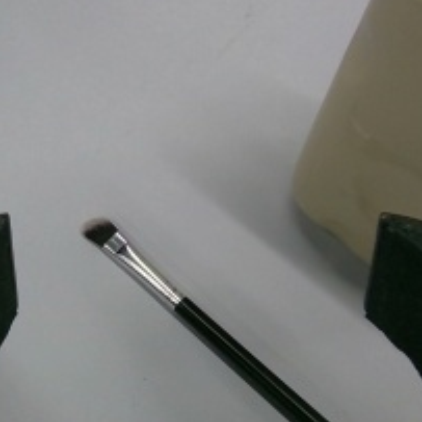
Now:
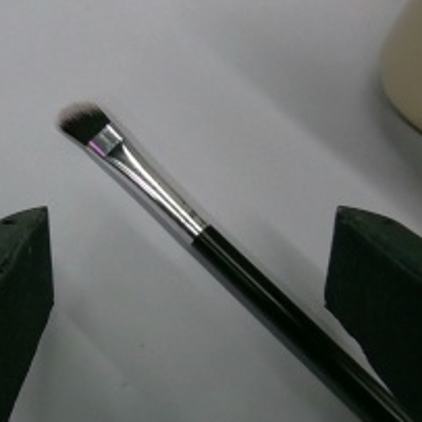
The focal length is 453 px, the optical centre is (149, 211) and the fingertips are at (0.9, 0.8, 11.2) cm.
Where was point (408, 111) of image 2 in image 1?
[313, 217]
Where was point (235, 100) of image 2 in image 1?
[200, 211]
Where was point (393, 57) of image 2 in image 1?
[298, 183]
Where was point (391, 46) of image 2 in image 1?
[296, 177]
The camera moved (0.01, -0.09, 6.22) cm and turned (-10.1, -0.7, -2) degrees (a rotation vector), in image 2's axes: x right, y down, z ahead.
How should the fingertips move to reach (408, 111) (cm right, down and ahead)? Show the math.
Same point in image 1: (313, 217)
Lens distortion: small
With the camera's turn undone = (313, 217) rotated by (10.1, 0.7, 2) degrees = (322, 142)
Parallax in x = 322 − 408 = -86 px
Pixels from centre = 322 − 149 = 173 px
Depth = (focal length × move right − pixels from centre × move ahead) ÷ parallax = (453 × 0.01 − 173 × 6.22) ÷ (-86) = (4.53 − 1076.06) ÷ (-86) = -1071.53 ÷ (-86) = 12.5 cm
Right of the camera = (x − centre x) × depth ÷ focal length = (408 − 149) × 12.5 ÷ 453 = 7.1 cm
Down from the camera = (y − centre y) × depth ÷ focal length = (111 − 211) × 12.5 ÷ 453 = -2.8 cm
From the fingertips = (right, down, depth) − fingertips = (7.1, -2.8, 12.5) − (0.9, 0.8, 11.2) = (6.2, -3.6, 1.3) cm
Between the fingers? no
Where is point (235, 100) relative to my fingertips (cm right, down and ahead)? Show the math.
Same point in image 1: (200, 211)
Lens distortion: small
With the camera's turn undone = (200, 211) rotated by (10.1, 0.7, 2) degrees = (208, 132)
Parallax in y = 132 − 100 = 32 px
Pixels from centre = 132 − 211 = -79 px
Depth = (focal length × move down − pixels from centre × move ahead) ÷ parallax = (453 × (-0.09) − (-79) × 6.22) ÷ 32 = (-40.77 − (-491.38)) ÷ 32 = 450.61 ÷ 32 = 14.1 cm
Right of the camera = (x − centre x) × depth ÷ focal length = (235 − 149) × 14.1 ÷ 453 = 2.7 cm
Down from the camera = (y − centre y) × depth ÷ focal length = (100 − 211) × 14.1 ÷ 453 = -3.5 cm
From the fingertips = (right, down, depth) − fingertips = (2.7, -3.5, 14.1) − (0.9, 0.8, 11.2) = (1.8, -4.3, 2.9) cm
Between the fingers? no
